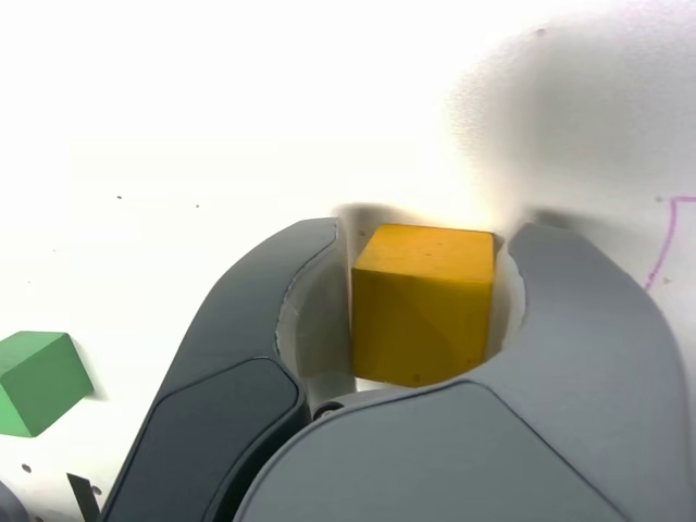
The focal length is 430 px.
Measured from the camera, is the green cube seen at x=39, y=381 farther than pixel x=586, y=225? Yep
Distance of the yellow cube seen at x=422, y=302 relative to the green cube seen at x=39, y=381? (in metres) 0.21 metres
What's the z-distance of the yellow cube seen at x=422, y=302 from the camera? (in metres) 0.12 metres
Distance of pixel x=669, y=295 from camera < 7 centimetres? Nope
